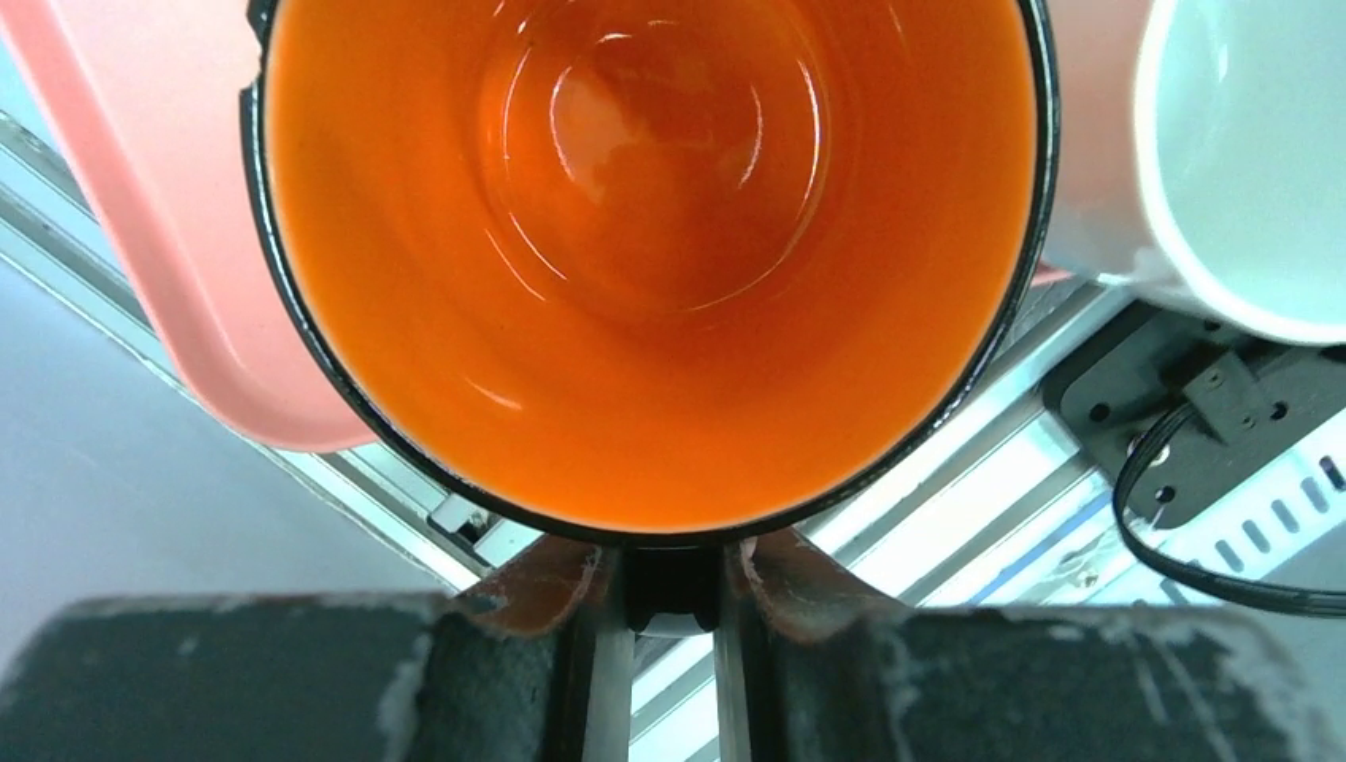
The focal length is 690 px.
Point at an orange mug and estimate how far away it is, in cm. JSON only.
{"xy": [651, 223], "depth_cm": 16.0}
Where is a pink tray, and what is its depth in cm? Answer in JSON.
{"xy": [137, 67], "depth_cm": 16.8}
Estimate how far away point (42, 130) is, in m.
0.185
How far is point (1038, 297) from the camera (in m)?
0.203
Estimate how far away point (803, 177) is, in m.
0.150
